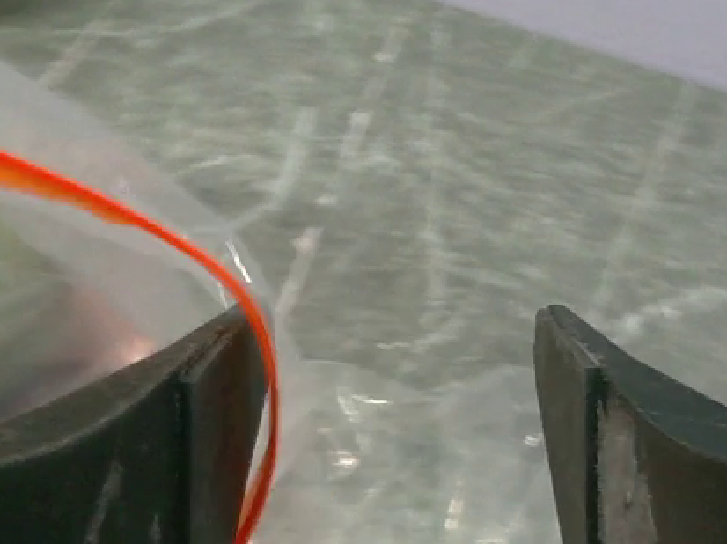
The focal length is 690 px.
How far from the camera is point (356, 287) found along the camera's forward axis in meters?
0.47

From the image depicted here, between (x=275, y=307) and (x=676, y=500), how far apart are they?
395 millimetres

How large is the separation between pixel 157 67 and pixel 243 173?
0.12 meters

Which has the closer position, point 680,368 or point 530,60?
point 680,368

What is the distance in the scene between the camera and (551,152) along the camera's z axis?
0.54 meters

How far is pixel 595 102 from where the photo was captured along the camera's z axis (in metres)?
0.58

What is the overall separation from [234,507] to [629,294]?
1.362 feet

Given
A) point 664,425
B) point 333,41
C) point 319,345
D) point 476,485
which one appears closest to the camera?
point 664,425

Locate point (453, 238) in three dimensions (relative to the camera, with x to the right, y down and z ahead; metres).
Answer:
(0.065, -0.024, 0.492)

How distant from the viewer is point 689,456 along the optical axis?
0.214 feet

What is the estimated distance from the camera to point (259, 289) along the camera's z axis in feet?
1.48

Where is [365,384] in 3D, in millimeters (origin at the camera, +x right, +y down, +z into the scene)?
(2, 69, 432)

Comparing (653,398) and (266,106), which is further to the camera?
(266,106)

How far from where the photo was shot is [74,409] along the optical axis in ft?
0.30

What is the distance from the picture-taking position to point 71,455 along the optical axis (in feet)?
0.24

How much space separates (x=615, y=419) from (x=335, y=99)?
0.48 metres

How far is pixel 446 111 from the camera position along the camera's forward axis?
1.809ft
